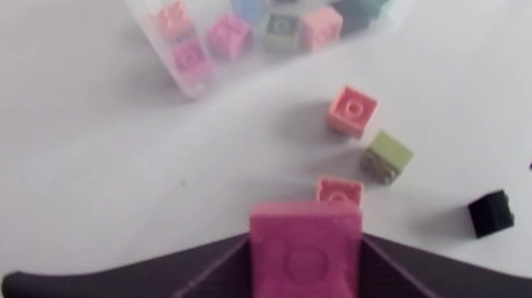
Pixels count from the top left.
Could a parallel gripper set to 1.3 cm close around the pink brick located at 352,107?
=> no
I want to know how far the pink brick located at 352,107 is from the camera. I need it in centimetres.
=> 27.7 cm
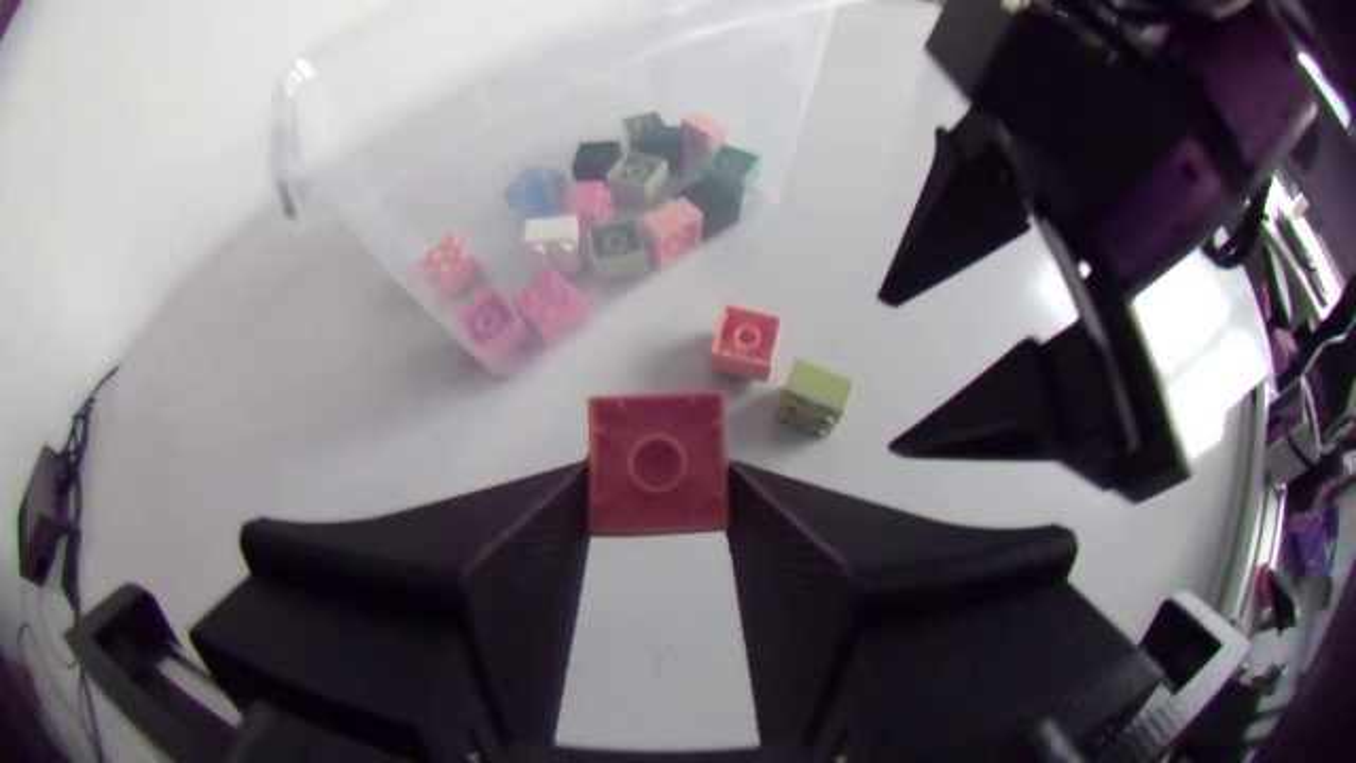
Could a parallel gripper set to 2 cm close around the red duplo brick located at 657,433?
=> no
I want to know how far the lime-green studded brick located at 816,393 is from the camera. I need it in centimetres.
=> 21.5 cm
